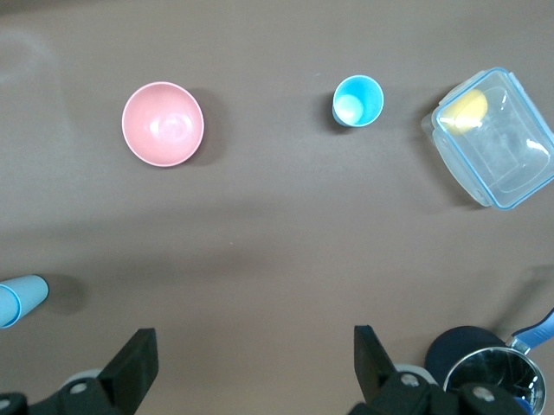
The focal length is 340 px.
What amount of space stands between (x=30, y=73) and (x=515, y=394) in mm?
1040

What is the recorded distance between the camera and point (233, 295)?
24.81 inches

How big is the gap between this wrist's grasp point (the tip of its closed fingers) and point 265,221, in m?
0.451

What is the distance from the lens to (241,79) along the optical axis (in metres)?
0.584

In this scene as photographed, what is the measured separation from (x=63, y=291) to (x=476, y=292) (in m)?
0.782

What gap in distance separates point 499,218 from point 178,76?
24.78 inches

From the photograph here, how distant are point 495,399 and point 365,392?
0.049 metres

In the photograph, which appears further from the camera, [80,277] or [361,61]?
[80,277]

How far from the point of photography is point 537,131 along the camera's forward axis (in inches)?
21.11

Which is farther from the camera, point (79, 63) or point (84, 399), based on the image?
point (79, 63)

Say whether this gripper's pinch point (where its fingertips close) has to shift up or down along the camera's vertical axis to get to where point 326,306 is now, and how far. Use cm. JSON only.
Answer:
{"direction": "down", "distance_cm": 12.4}

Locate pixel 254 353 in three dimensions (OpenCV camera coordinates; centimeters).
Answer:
(-4.8, 27.8, 64.3)

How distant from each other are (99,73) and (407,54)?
538 mm

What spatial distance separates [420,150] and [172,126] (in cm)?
43.9

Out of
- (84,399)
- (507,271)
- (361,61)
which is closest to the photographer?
(84,399)

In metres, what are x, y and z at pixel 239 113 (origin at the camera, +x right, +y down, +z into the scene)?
(-0.070, -0.168, 0.591)

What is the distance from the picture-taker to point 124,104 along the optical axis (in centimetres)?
59.1

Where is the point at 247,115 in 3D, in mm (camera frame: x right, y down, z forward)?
(-56, -165, 591)

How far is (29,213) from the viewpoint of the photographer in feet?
2.024

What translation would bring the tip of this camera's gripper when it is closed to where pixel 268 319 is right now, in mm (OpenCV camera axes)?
(-8, 150, 471)

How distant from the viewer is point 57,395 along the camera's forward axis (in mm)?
101

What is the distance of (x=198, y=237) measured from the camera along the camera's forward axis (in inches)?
24.34

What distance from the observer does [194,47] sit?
22.77 inches

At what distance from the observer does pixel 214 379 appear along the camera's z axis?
2.137 ft

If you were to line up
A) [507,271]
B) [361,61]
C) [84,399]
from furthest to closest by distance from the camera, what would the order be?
[507,271] > [361,61] > [84,399]

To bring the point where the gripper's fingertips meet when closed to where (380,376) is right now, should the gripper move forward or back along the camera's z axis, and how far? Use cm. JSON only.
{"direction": "back", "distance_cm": 5.1}

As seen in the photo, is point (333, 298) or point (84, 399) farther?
point (333, 298)
